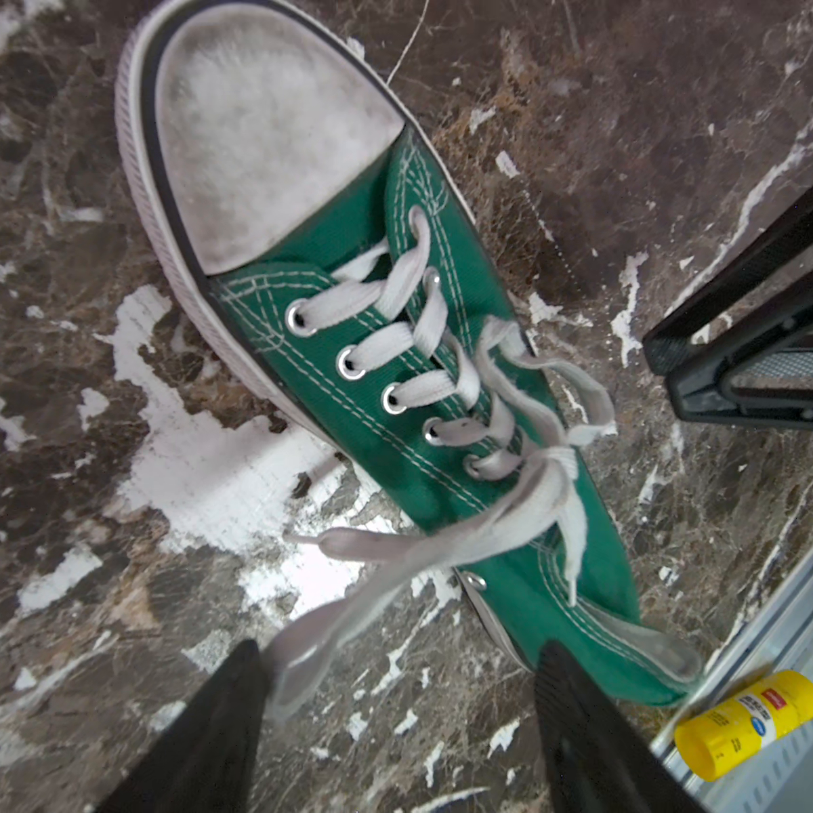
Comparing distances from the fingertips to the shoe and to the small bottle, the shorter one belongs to the shoe.
